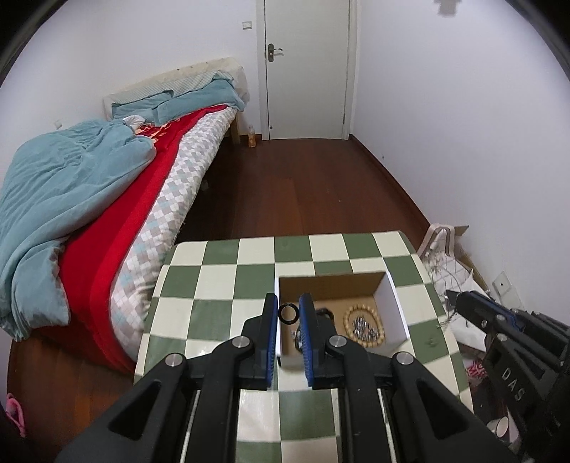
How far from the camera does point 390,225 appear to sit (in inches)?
47.40

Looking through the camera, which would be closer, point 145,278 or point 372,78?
point 145,278

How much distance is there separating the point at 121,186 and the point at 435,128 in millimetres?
1457

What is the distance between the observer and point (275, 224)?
119.9cm

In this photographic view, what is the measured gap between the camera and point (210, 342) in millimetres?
316

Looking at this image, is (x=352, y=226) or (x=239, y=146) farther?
(x=239, y=146)

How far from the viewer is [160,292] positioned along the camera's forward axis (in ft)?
1.24

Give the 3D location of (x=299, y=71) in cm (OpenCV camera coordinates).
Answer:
(11.8, -162.4, 162.1)

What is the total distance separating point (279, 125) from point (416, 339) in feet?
7.35

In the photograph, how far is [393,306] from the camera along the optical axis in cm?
29.5

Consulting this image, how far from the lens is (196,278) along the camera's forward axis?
1.332 ft

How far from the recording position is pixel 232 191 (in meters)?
1.43

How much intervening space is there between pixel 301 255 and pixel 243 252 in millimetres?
121

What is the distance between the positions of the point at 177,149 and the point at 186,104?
1.01 metres

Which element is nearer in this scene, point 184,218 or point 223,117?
point 184,218

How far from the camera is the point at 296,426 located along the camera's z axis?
0.23 metres

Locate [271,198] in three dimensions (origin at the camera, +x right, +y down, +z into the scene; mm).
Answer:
(-96, -279, 1376)

